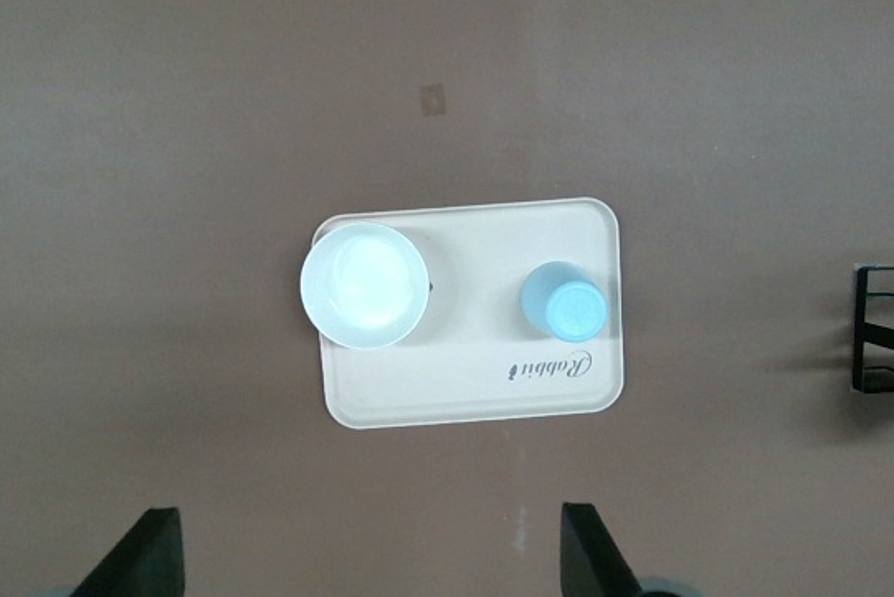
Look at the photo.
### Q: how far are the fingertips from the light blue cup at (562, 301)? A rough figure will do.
0.42 m

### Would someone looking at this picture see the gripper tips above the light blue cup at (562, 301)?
no

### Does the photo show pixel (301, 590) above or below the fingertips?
below

